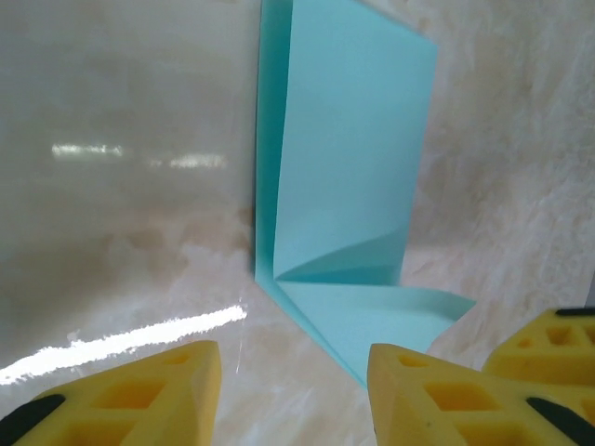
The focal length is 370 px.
Give the lateral move that would center the gripper on the teal paper located at (346, 74).
-> Right: 20 mm.
what is distance of the teal paper located at (346, 74) to the camera
(A) 143 mm
(B) 289 mm
(C) 586 mm
(D) 1187 mm
-> A
How far above or below the gripper's pointing line is the teal paper located at (346, 74) in the wrist camera image?
(A) up: 63 mm
(B) down: 63 mm
-> A
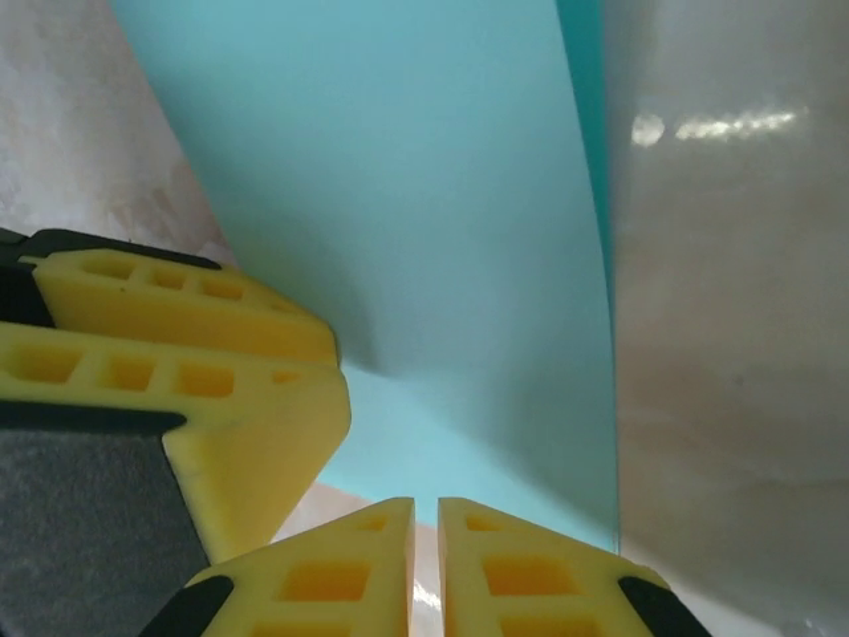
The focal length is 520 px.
Give the lateral move that would center the gripper on the teal paper located at (385, 149).
-> Left: 7 mm.
what is distance of the teal paper located at (385, 149) to the camera
(A) 160 mm
(B) 91 mm
(C) 52 mm
-> B
How far above or below the gripper's pointing line is the teal paper located at (385, 149) in the wrist camera image?
(A) up: 60 mm
(B) down: 60 mm
-> A
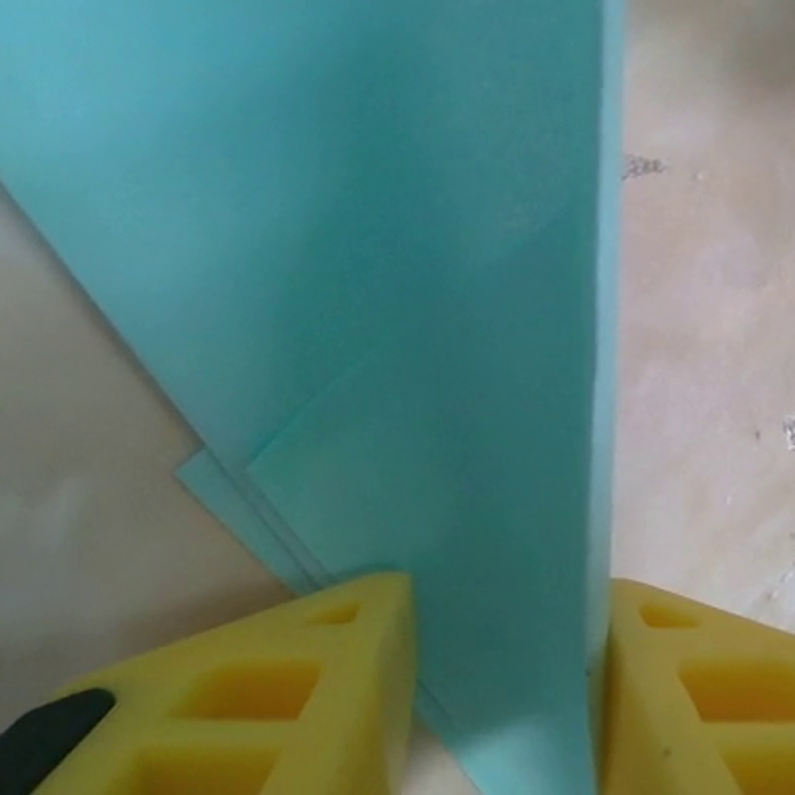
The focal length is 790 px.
Give the lateral move that would center the gripper on the thin teal-blue paper sheet located at (292, 88).
(A) left: 23 mm
(B) right: 23 mm
-> A
what is distance of the thin teal-blue paper sheet located at (292, 88) to the camera
(A) 85 mm
(B) 150 mm
-> A
How far above or below the gripper's pointing line is the thin teal-blue paper sheet located at (292, 88) in the wrist camera image?
(A) up: 58 mm
(B) down: 58 mm
-> A
